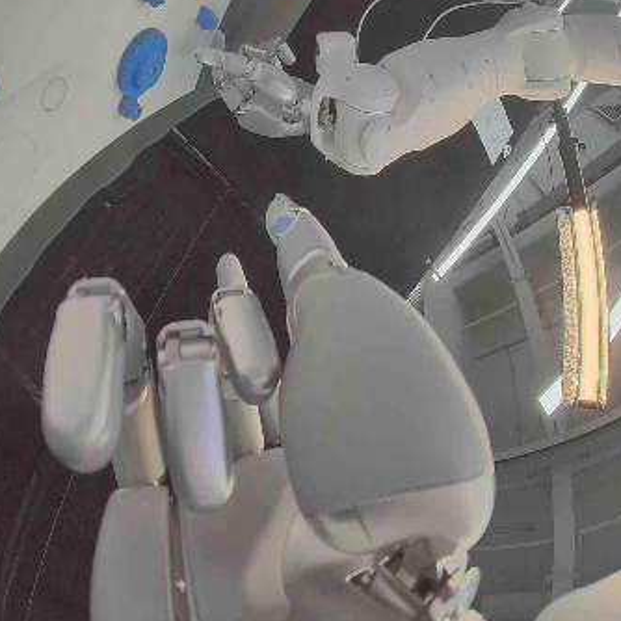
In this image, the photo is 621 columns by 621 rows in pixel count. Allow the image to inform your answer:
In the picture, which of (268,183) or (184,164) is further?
(268,183)

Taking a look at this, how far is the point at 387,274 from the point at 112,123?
1.162 m

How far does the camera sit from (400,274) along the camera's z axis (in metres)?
1.202

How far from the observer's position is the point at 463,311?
2.759 m

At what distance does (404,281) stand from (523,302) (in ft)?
5.434

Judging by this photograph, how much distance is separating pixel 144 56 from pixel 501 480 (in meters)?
2.333

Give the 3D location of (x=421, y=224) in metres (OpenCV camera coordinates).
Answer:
(0.529, -0.327, 1.106)

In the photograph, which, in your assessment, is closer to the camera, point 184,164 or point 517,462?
point 184,164

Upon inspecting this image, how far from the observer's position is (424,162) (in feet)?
3.241

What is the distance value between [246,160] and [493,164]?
1.196 m

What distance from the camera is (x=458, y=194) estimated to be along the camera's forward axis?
1.057m

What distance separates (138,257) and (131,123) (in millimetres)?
558

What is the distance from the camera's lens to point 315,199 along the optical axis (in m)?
1.008

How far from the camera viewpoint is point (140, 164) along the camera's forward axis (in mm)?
655

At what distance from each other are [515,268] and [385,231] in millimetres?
1920

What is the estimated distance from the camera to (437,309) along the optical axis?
8.419 ft

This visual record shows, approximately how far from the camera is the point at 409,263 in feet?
3.884

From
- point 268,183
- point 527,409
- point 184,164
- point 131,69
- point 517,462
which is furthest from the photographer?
point 527,409

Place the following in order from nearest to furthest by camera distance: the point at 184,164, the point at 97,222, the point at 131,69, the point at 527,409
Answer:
the point at 131,69
the point at 97,222
the point at 184,164
the point at 527,409

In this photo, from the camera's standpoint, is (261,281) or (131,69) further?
(261,281)

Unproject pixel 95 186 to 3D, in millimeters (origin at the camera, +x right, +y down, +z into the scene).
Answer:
(-263, -118, 225)

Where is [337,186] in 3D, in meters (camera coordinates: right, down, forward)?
(0.114, -0.413, 0.997)

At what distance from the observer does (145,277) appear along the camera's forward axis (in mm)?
691
